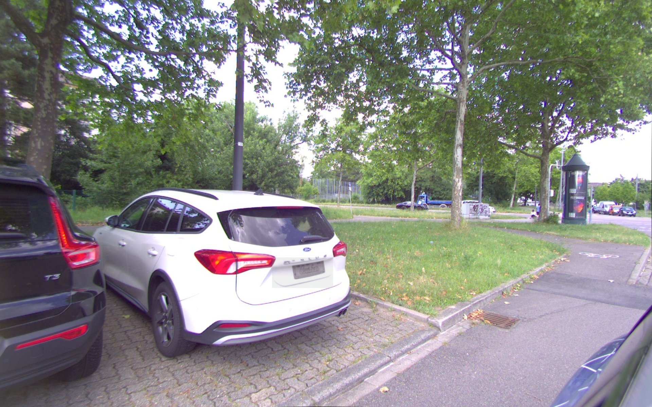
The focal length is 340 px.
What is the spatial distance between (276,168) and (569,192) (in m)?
22.3

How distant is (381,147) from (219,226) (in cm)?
3400

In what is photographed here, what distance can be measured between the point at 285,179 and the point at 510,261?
20.9 metres

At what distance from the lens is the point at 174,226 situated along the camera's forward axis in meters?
3.32

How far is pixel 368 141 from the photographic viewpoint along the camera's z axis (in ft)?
122

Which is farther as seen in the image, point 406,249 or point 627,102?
point 627,102

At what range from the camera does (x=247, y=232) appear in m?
2.80

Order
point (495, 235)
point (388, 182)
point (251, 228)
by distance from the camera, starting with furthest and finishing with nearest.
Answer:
point (388, 182)
point (495, 235)
point (251, 228)

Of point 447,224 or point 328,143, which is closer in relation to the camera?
point 447,224

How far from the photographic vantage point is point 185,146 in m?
21.0

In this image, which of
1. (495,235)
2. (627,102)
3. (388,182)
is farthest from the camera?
(388,182)

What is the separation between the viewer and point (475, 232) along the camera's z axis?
12.1 m

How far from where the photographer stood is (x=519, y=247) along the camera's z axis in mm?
9292

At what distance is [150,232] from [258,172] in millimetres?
21101

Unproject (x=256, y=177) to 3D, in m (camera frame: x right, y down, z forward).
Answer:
(-4.74, -1.55, 24.50)

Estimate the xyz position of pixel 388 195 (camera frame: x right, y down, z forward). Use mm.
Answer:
(12892, -723, 64788)

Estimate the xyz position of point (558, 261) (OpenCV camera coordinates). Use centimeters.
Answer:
(589, 148, 839)

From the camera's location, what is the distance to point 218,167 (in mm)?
24880

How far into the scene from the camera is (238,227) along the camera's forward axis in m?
2.91

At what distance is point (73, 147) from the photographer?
21.9 metres

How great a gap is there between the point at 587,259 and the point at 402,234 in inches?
187

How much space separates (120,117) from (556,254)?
15.6 metres

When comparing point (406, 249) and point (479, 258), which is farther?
point (406, 249)
